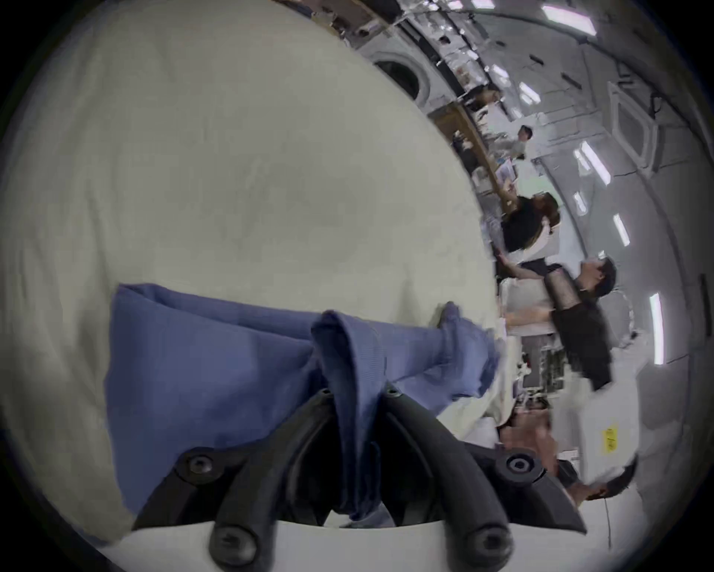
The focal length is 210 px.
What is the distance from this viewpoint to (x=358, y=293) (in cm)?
17.5

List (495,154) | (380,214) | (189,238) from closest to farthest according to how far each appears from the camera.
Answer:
(189,238), (380,214), (495,154)

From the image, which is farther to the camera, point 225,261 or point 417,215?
point 417,215

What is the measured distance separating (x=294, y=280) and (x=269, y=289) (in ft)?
0.061

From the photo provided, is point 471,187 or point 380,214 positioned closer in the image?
point 380,214

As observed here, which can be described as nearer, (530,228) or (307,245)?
(307,245)

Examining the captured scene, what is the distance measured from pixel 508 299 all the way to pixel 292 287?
1323 mm

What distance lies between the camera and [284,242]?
5.27 inches

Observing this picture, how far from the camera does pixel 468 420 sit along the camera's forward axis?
0.332 metres

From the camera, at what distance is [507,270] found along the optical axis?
110.3 cm

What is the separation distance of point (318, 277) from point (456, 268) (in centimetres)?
31.7

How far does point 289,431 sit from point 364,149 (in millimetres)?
283

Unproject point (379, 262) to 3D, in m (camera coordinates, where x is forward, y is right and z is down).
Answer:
(0.204, 0.021, -0.024)

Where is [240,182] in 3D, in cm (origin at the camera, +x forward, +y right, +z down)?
(11.6, -7.8, -7.0)

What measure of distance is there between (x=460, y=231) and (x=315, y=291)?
44.3cm

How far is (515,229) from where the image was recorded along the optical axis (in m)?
1.257

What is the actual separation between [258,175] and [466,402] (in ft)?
1.466

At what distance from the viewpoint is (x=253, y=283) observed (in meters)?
0.114

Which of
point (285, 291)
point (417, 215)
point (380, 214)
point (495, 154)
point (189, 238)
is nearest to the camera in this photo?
point (189, 238)

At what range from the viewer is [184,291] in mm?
84

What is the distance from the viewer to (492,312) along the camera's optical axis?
1.959 feet

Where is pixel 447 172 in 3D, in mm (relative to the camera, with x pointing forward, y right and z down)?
(551, 274, -350)

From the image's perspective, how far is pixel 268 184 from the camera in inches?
5.17
